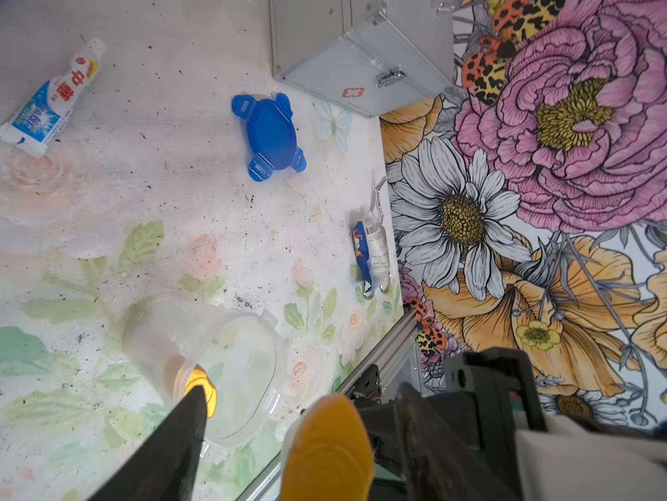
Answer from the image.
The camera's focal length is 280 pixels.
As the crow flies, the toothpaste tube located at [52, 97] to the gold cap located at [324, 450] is 29 centimetres.
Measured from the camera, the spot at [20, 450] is 19 centimetres away.
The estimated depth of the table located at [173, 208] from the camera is 27 centimetres.
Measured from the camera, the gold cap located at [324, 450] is 8 centimetres away.
